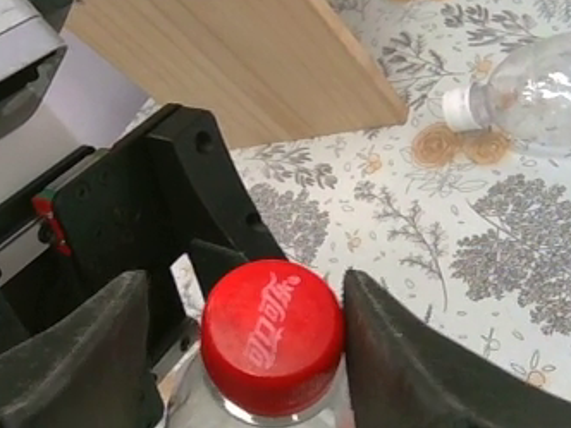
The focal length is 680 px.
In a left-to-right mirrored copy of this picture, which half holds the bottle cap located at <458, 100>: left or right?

left

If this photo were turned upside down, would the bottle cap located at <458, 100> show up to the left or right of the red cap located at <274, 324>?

left

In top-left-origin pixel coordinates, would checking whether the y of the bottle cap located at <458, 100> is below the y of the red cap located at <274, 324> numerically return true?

yes

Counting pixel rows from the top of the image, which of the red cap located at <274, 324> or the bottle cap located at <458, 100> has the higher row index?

the red cap

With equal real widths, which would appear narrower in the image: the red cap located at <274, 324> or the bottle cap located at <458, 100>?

the bottle cap

